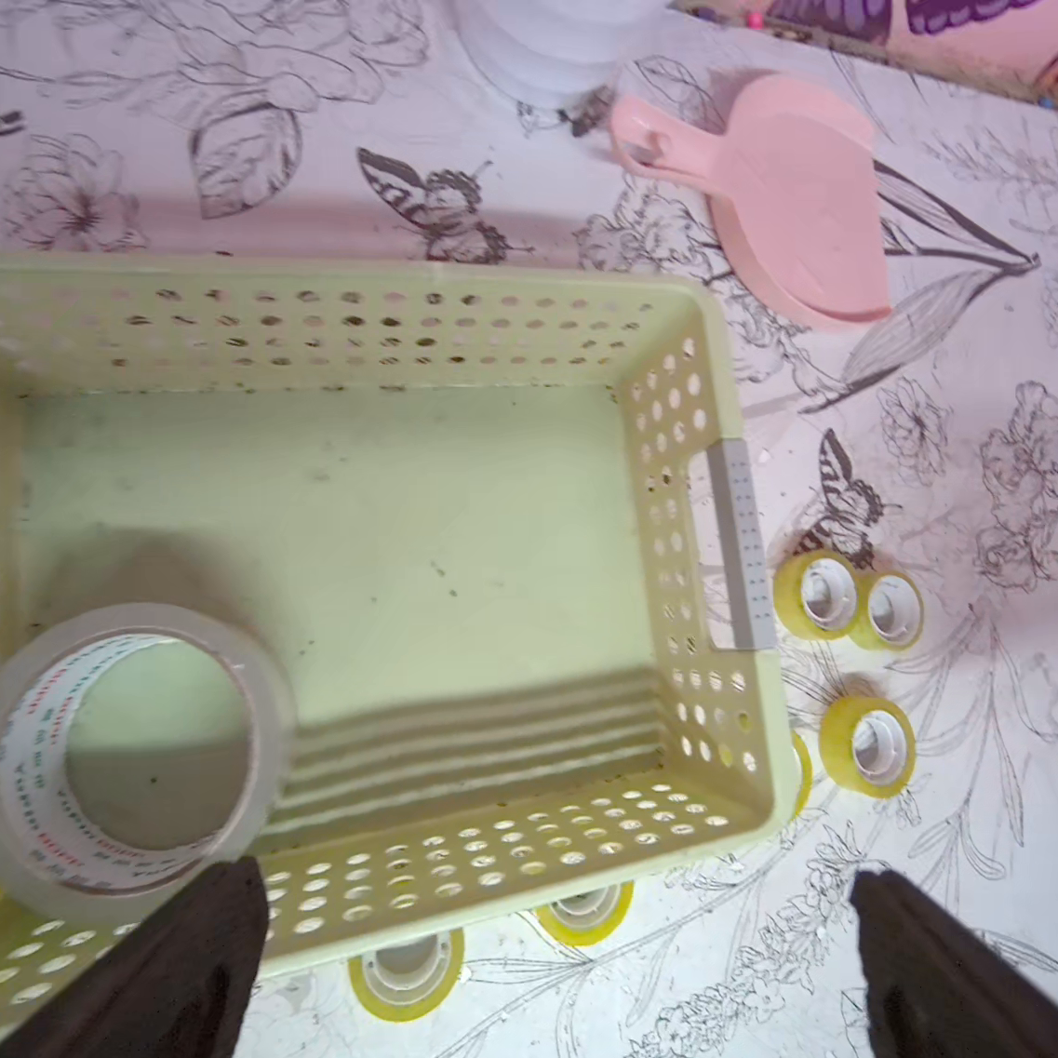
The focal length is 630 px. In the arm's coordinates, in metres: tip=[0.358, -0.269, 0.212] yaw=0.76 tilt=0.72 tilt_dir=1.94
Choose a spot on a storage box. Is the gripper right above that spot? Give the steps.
Storage box: at (371, 328)
Going straight down, the gripper lands at: (421, 754)
Offset right in the image: about -0.030 m
Offset up in the image: about 0.161 m
Image right, in the arm's axes = (cos(yaw), sin(yaw)) = (cos(0.76), sin(0.76)) = (0.725, 0.689)
Image up, in the arm's axes = (-sin(yaw), cos(yaw)) = (-0.689, 0.725)
Move = offset right * image right + offset up * image up = -0.030 * (0.725, 0.689) + 0.161 * (-0.689, 0.725) = (-0.133, 0.096) m
Target = tip + move = (0.358, -0.269) + (-0.133, 0.096) = (0.225, -0.173) m
Distance to move = sqrt((-0.133)^2 + 0.096^2) = 0.164 m
Lined up (within 0.02 m)? 0.164 >= 0.02, so no
